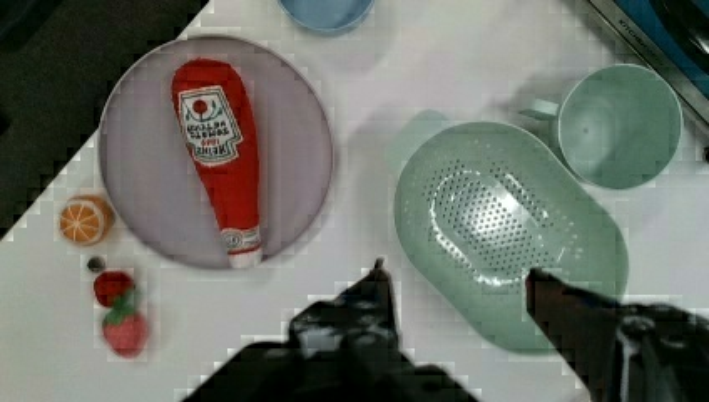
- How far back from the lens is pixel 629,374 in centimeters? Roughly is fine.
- 12 centimetres
